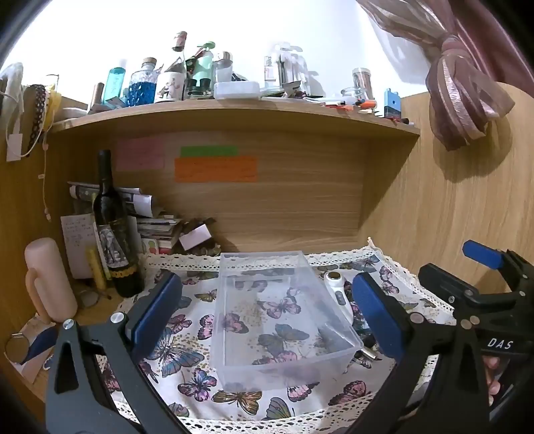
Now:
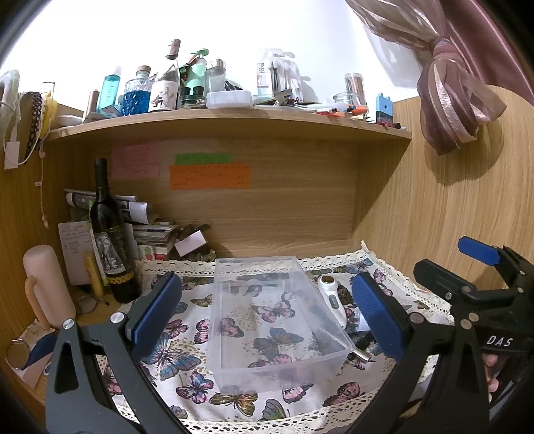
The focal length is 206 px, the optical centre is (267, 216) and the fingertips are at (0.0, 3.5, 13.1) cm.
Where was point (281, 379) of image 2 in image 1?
[286, 376]
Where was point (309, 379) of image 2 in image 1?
[314, 377]
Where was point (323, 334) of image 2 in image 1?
[329, 331]
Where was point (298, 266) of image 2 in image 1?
[305, 261]
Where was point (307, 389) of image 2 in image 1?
[313, 388]
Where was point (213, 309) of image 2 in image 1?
[217, 304]
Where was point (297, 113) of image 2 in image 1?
[305, 105]
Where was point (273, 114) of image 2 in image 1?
[281, 105]
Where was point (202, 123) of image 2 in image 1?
[208, 114]
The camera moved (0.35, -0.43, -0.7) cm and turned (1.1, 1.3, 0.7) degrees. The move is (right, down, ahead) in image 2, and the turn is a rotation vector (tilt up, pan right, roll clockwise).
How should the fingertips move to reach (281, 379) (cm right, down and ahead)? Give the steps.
Same point in image 1: (286, 376)
Lens distortion: too large to triangulate
Depth ≈ 17.3 cm
Right of the camera ≈ 1.6 cm
Down from the camera ≈ 17.9 cm
From the fingertips = (right, down, depth) - fingertips = (1.6, 17.9, 17.3) - (0.0, 3.5, 13.1) = (1.6, 14.4, 4.2) cm
Between the fingers? no
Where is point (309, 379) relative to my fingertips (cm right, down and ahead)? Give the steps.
Same point in image 1: (314, 377)
Lens distortion: too large to triangulate
Depth ≈ 18.6 cm
Right of the camera ≈ 5.2 cm
Down from the camera ≈ 19.7 cm
From the fingertips = (right, down, depth) - fingertips = (5.2, 19.7, 18.6) - (0.0, 3.5, 13.1) = (5.2, 16.2, 5.5) cm
Between the fingers? no
